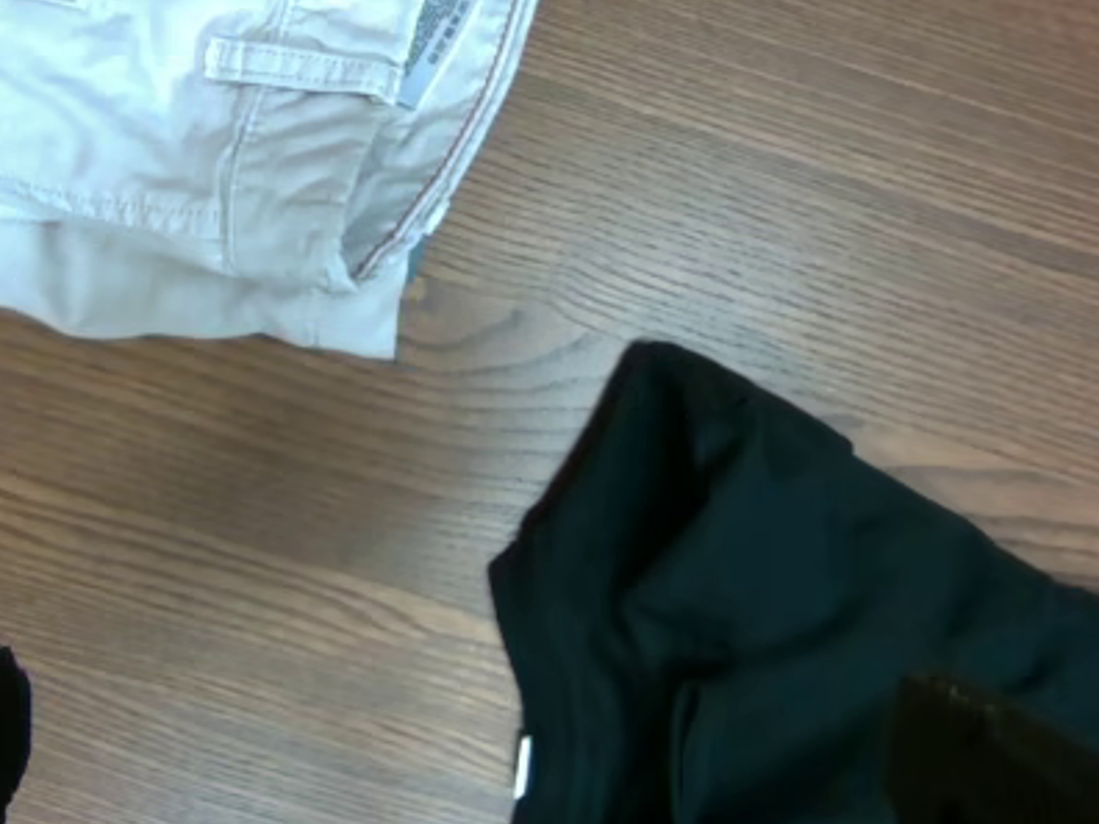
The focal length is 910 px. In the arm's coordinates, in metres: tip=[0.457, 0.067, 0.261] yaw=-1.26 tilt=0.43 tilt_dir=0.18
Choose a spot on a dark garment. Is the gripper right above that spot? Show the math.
Dark garment: pixel (734, 581)
Going straight down, the gripper lands at: (419, 445)
Error right in the image ≈ 0.127 m
Error up in the image ≈ -0.053 m
Image right, in the arm's axes = (cos(yaw), sin(yaw)) = (cos(-1.26), sin(-1.26)) = (0.306, -0.952)
Image up, in the arm's axes = (-sin(yaw), cos(yaw)) = (0.952, 0.306)
Move = error right · image right + error up · image up = 0.127 · (0.306, -0.952) + (-0.053) · (0.952, 0.306) = (-0.012, -0.137) m
Goal = tip + move = (0.457, 0.067) + (-0.012, -0.137) = (0.445, -0.070) m
Length of the move = √((-0.012)² + (-0.137)²) = 0.138 m
Lined up (within 0.02 m)? 0.138 ≥ 0.02, so no
